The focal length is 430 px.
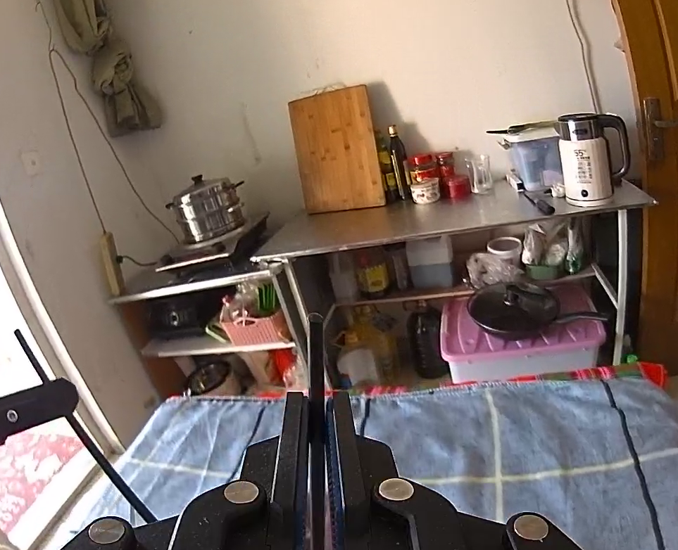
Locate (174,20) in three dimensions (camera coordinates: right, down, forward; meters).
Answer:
(-0.660, -1.071, 1.478)

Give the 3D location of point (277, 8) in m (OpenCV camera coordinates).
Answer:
(-0.214, -1.009, 1.403)

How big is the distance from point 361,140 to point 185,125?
756mm

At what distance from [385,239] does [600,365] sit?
0.820 metres

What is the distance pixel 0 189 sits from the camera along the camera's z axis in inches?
42.38

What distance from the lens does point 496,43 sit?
4.225ft

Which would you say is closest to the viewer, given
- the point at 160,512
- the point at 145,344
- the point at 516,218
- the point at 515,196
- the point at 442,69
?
the point at 160,512

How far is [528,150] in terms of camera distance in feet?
3.988

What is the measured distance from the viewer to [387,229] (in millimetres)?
1281

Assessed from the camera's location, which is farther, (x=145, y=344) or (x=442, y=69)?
(x=145, y=344)

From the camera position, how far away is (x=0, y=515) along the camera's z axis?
1264 mm

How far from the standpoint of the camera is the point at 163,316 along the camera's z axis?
1.620 m

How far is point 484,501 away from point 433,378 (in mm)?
1322

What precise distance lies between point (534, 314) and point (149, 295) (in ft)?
4.203

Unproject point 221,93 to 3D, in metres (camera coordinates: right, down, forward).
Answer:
(-0.459, -0.731, 1.585)

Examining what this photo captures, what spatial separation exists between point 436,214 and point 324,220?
40.9 cm

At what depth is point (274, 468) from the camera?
8.7cm

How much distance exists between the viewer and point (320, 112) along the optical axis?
150.4cm

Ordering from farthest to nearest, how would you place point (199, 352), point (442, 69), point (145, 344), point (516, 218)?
point (145, 344) > point (199, 352) > point (442, 69) > point (516, 218)

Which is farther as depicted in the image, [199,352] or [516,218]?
[199,352]

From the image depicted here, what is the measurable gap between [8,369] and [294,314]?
3.188 meters

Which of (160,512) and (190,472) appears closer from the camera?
(160,512)

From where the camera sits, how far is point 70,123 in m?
1.338
